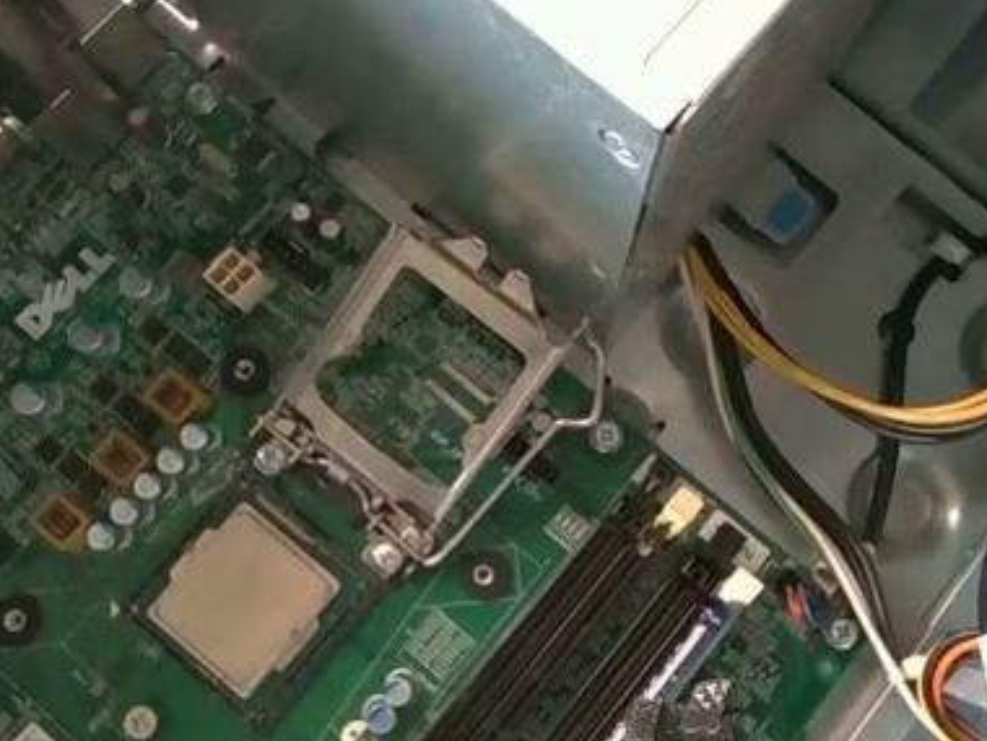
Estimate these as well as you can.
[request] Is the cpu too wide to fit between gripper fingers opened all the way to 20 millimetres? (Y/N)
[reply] Y
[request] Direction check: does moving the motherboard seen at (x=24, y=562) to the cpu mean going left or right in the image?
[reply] Right
